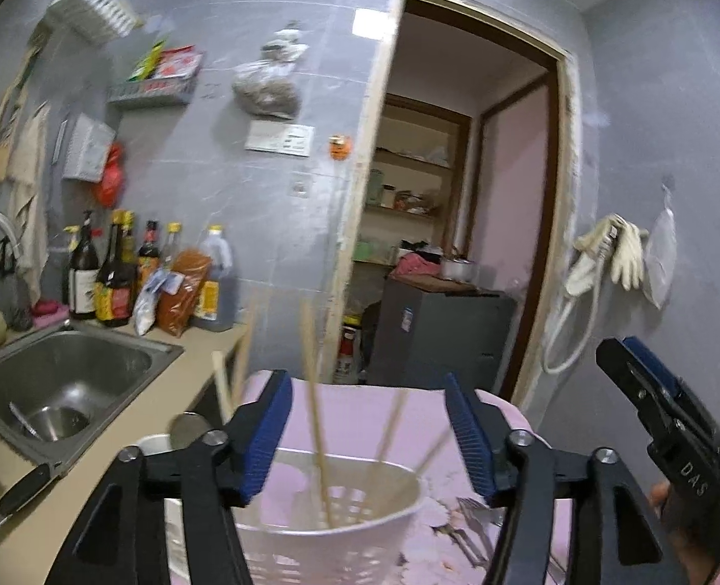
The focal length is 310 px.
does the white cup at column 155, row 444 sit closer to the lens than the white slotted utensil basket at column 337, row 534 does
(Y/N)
N.
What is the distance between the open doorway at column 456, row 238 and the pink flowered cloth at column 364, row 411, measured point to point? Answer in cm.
180.7
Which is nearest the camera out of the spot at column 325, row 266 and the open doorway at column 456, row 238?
spot at column 325, row 266
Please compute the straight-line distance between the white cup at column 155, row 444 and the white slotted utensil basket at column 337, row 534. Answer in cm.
12.9
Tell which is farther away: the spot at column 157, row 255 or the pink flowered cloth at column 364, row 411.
spot at column 157, row 255
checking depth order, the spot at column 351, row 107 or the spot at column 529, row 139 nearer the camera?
spot at column 351, row 107
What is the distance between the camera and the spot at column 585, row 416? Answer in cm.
78.0
